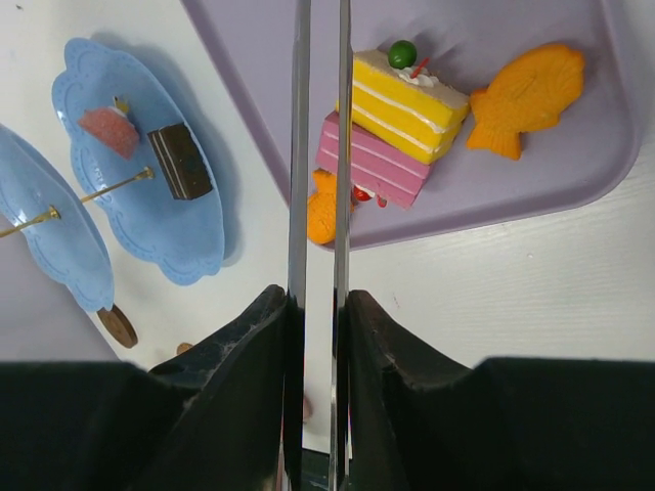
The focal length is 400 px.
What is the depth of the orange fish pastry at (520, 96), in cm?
18.4
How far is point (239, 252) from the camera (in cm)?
40.7
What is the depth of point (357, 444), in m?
0.102
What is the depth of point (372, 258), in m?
0.307
